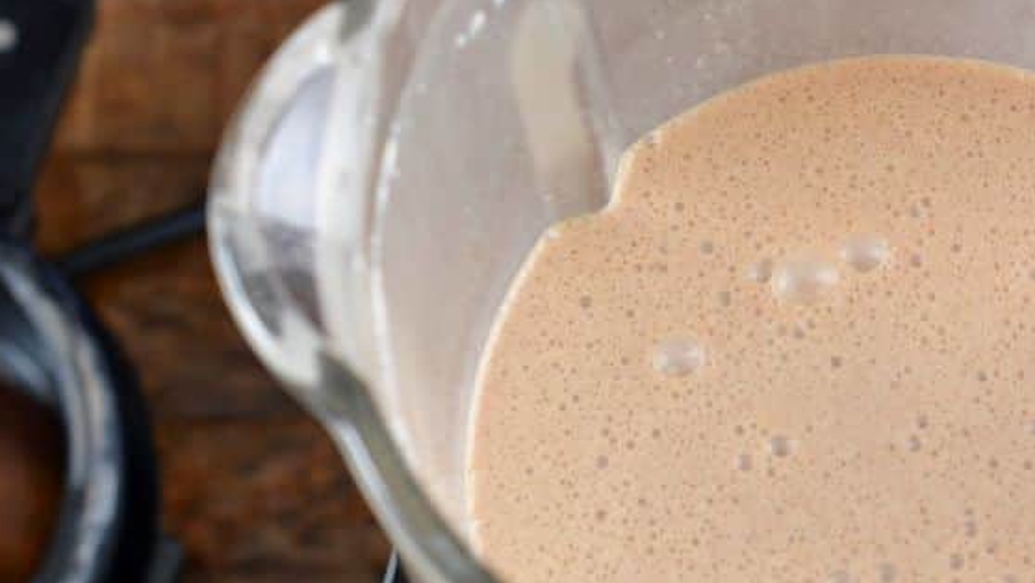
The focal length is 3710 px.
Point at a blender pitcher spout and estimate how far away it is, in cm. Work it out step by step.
Location: (279, 203)
Edge pixels: (271, 368), (310, 15)
Size in the image = sqrt((310 - 271)**2 + (368 - 15)**2) = 355 px
Actual size ~ 4.4 cm
Depth = focal length * actual size / size in the image = 3710 * 4.4 / 355 = 46.0 cm
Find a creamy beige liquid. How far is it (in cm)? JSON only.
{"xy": [902, 405], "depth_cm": 52.1}
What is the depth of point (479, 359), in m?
0.529
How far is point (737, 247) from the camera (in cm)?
54.0
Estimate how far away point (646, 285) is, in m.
0.538
